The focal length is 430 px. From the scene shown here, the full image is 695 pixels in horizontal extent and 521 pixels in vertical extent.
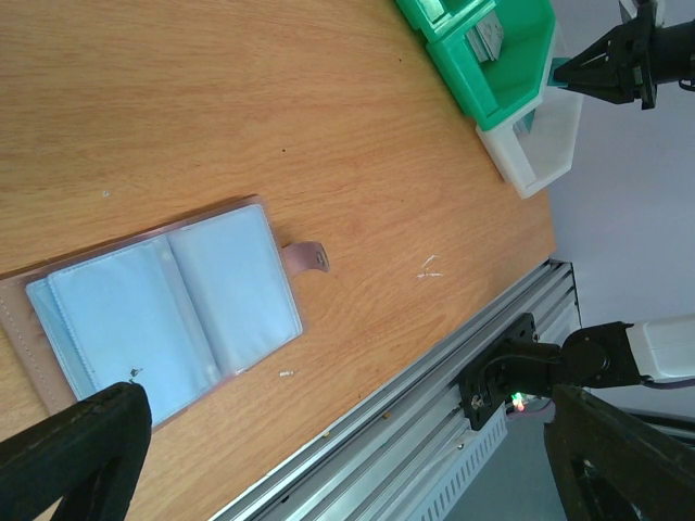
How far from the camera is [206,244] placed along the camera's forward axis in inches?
9.91

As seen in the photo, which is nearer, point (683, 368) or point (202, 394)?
point (202, 394)

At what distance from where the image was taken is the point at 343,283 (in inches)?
13.66

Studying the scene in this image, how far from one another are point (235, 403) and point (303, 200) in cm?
15.1

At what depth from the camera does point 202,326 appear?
0.25 m

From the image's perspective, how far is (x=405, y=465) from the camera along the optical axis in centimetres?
38.9

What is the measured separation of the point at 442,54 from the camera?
0.42 metres

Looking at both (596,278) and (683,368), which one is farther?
(596,278)

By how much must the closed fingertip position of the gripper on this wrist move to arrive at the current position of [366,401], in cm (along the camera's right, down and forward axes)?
(1.8, 8.8, 26.5)

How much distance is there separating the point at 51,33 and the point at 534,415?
63.4 centimetres

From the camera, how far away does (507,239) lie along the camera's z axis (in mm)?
569

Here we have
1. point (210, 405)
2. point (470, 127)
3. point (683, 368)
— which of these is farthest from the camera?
point (470, 127)

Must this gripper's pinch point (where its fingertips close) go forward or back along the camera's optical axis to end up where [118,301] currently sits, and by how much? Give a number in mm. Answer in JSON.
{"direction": "forward", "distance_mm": 122}

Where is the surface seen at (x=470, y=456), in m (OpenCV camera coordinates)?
(0.139, 0.218, 0.462)

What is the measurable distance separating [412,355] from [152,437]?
243 mm

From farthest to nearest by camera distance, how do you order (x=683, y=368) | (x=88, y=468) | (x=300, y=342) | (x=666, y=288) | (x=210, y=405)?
(x=666, y=288)
(x=683, y=368)
(x=300, y=342)
(x=210, y=405)
(x=88, y=468)

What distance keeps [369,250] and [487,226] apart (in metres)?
0.22

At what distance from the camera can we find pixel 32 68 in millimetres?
204

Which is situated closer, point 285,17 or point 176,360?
point 176,360

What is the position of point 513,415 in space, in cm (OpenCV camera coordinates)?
(21.5, 20.1, 53.8)

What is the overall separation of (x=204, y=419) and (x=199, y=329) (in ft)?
0.19

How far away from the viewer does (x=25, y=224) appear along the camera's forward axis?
200mm

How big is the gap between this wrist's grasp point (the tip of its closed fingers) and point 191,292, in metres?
0.18

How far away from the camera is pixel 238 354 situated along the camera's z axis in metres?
0.26

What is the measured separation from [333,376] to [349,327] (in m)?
0.04

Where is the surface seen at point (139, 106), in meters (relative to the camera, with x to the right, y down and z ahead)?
(-0.116, -0.085, 0.239)

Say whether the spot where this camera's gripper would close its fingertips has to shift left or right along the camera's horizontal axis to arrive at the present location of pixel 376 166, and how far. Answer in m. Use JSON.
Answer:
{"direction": "right", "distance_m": 0.028}
